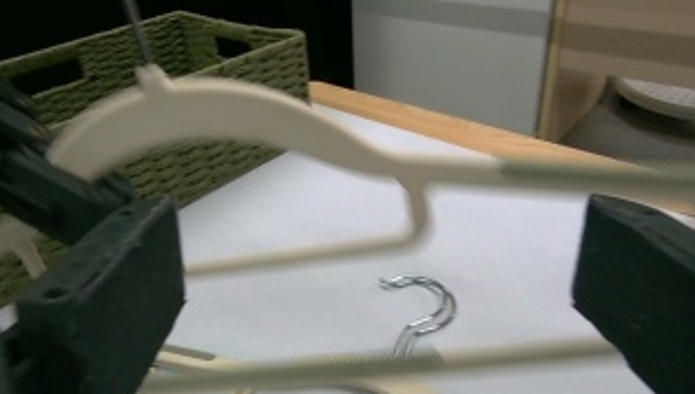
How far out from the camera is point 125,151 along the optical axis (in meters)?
0.168

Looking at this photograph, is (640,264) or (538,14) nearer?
(640,264)

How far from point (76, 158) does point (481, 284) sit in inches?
10.92

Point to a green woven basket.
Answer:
[200, 49]

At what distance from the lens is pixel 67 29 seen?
0.981m

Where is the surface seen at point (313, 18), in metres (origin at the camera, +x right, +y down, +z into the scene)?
(-0.106, -0.545, 1.456)

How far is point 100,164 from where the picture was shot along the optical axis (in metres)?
0.169

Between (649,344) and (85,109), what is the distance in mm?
663

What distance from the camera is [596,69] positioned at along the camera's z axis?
138.5cm

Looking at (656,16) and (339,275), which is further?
(656,16)

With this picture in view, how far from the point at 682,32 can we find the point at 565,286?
1196mm

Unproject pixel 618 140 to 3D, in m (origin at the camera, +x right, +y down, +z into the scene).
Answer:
(0.928, -0.194, 1.662)

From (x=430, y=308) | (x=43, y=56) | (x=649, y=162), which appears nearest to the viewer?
(x=430, y=308)

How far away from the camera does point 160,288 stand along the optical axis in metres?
0.082

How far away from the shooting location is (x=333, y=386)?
0.291 m

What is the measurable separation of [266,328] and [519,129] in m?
1.431

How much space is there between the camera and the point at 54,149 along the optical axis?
0.168 m

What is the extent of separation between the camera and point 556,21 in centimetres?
138.7
